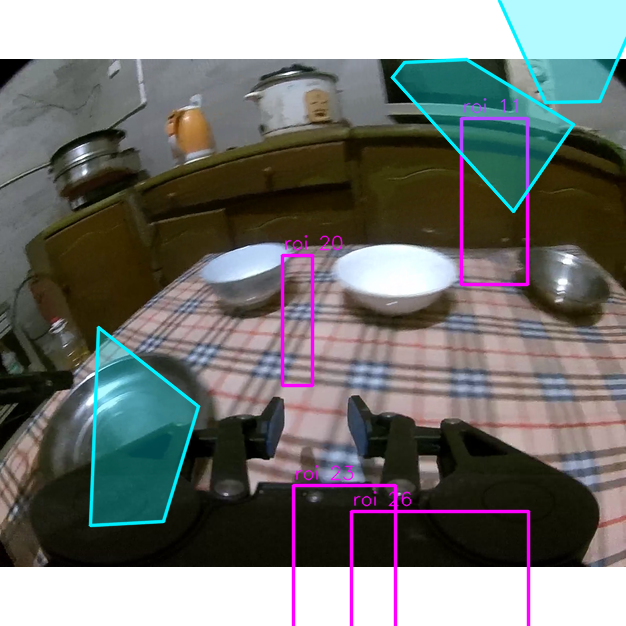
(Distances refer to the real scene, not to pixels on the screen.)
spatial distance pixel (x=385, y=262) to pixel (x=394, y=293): 4.8 cm.
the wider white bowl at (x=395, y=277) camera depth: 38.9 cm.
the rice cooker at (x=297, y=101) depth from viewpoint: 64.5 cm.
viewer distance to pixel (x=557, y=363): 23.8 cm.
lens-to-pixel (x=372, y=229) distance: 67.4 cm.
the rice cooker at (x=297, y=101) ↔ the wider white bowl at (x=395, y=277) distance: 66.6 cm.
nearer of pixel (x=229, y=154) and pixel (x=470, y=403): Pixel (x=470, y=403).
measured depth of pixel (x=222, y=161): 67.4 cm.
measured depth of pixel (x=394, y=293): 38.3 cm.
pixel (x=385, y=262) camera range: 39.6 cm.
